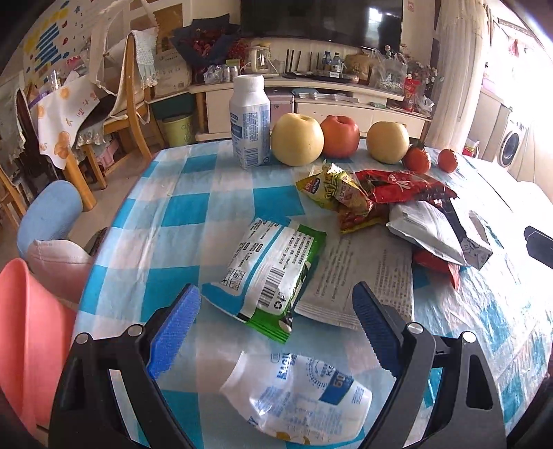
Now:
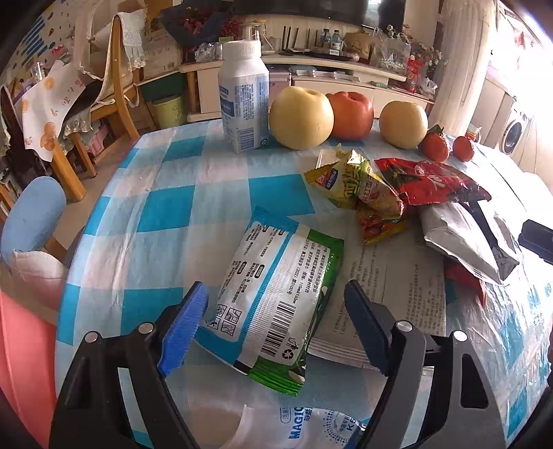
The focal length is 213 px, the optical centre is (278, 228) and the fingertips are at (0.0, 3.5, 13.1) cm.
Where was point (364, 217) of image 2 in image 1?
[342, 214]
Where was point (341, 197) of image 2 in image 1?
[323, 198]
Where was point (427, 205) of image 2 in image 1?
[393, 203]
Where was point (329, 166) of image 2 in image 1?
[314, 176]
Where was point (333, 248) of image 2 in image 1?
[317, 237]
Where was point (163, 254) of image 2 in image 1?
[184, 242]
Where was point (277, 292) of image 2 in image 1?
[271, 261]
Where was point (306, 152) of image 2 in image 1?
[300, 168]
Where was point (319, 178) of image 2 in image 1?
[306, 185]
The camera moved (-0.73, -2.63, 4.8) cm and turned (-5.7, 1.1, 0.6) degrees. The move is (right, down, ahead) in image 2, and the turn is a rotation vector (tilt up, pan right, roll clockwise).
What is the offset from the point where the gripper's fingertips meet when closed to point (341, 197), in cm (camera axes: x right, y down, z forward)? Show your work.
In image 1: (323, 198)
Lens distortion: small
With the camera's turn undone = (323, 198) rotated by (5.7, -1.1, -0.6) degrees = (319, 176)
Shift in x = 319 - 341 = -22 px
Pixels from centre = 319 - 278 = 41 px
Depth = (focal length * move right - pixels from centre * move ahead) / shift = (213 * (-0.73) - 41 * 4.8) / (-22) = (-155.49 - 196.8) / (-22) = -352.29 / (-22) = 16.0 cm
Right of the camera: about 5.0 cm
Down from the camera: about -2.5 cm
From the fingertips = (right, down, depth) - fingertips = (5.0, -2.5, 16.0) - (0.0, 3.5, 13.1) = (5.0, -6.0, 2.9) cm
If I closed now, would that point be between the fingertips? no
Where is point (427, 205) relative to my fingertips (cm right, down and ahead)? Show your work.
In image 1: (393, 203)
Lens distortion: too large to triangulate
Depth by eye: about 13.9 cm
Right of the camera: about 11.9 cm
Down from the camera: about -1.9 cm
From the fingertips = (right, down, depth) - fingertips = (11.9, -1.9, 13.9) - (0.0, 3.5, 13.1) = (11.9, -5.4, 0.8) cm
If I closed now, would that point be between the fingertips? no
